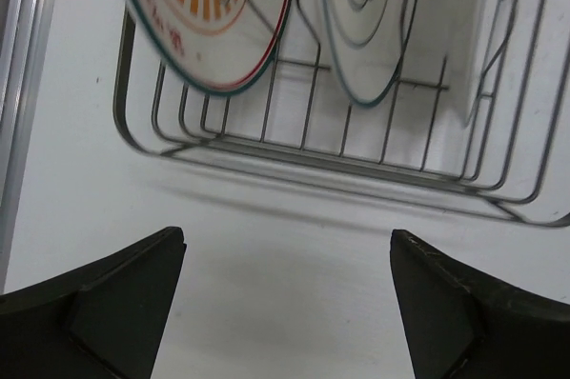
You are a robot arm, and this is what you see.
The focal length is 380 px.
**Question:** how far sideways is the white plate at (367, 39) from the tool tip
Report lengths in millimetres.
**Answer:** right 48 millimetres

**Question:** Work out how far the orange sunburst plate at (205, 29) is from the camera's viewpoint. Report lengths in millimetres.
**Answer:** 213 millimetres

**Question:** Figure out whether the metal rail at (19, 106) lies left or right of the hand.
**Answer:** left

**Question:** Measure the sideways offset of the orange sunburst plate at (205, 29) from the jaws. Report lengths in millimetres.
**Answer:** left 48 millimetres

**Question:** would 90 millimetres of forward travel leave the gripper short of the white plate at (367, 39)
**Answer:** yes

**Question:** How far ahead of the fingertips, in the direction they point, is the metal rail at (19, 106)? Report lengths in millimetres.
**Answer:** 175 millimetres

